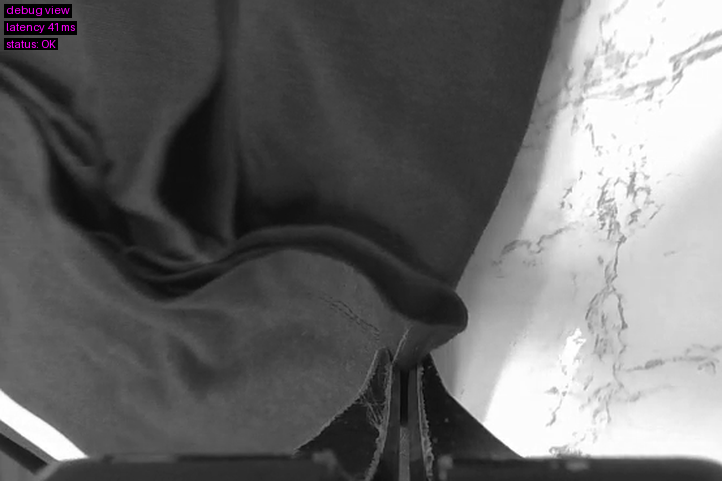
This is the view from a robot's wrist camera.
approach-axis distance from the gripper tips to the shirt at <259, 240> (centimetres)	3.7
